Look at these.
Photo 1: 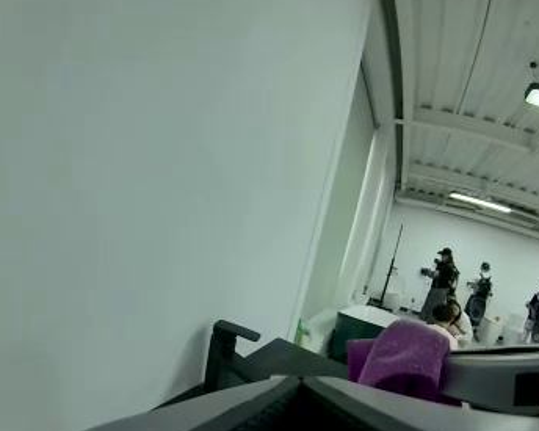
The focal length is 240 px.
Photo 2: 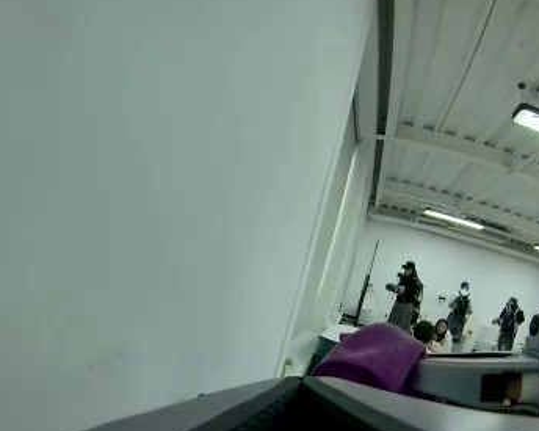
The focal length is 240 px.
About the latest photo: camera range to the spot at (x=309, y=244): 31 in
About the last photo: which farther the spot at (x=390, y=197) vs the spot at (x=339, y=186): The spot at (x=390, y=197)
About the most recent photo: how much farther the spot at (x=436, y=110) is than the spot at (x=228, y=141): 74 in
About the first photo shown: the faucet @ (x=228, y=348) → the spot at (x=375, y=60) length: 94 in
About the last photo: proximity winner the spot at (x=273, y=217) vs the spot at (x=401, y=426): The spot at (x=401, y=426)
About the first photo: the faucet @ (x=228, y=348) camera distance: 18 in
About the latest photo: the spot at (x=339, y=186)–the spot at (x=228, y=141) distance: 84 in
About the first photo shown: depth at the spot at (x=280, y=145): 26 in
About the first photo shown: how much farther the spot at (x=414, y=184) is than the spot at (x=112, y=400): 154 in
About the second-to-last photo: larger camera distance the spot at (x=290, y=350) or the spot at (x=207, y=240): The spot at (x=290, y=350)
